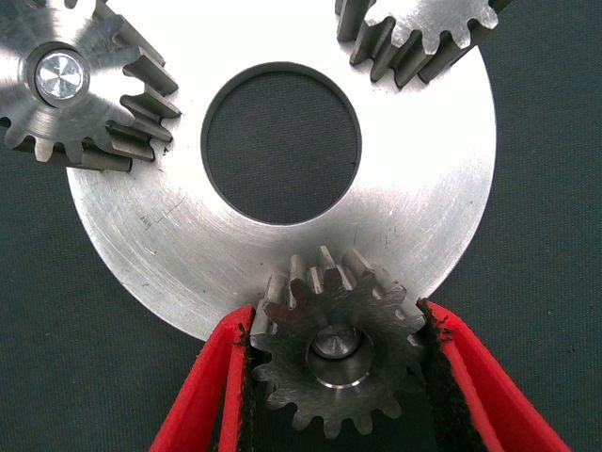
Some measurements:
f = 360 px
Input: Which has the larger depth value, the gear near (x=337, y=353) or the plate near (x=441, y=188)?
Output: plate
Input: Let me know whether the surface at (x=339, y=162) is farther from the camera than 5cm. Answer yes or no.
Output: yes
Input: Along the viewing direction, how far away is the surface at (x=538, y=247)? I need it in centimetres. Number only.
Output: 12.1
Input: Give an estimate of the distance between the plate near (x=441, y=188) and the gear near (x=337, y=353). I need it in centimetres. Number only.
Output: 6.1
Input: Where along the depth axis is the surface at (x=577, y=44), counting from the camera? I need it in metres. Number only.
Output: 0.115
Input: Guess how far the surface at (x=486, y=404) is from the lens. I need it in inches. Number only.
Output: 2.8
